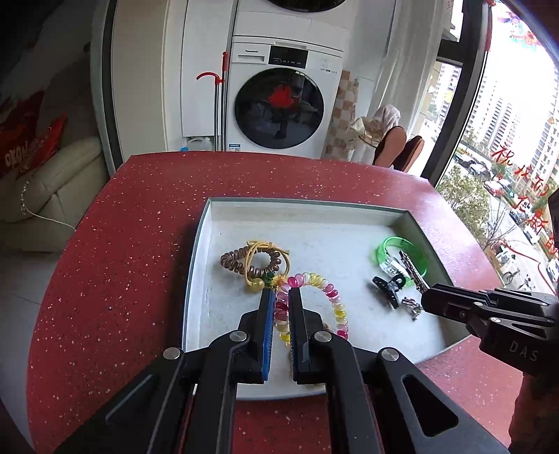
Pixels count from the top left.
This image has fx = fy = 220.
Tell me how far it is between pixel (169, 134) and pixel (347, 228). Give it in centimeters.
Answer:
Around 96.1 centimetres
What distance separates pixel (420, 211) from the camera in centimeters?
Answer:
Around 36.8 centimetres
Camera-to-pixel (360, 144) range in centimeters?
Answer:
Around 99.0 centimetres
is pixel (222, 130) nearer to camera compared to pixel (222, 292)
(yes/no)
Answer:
No
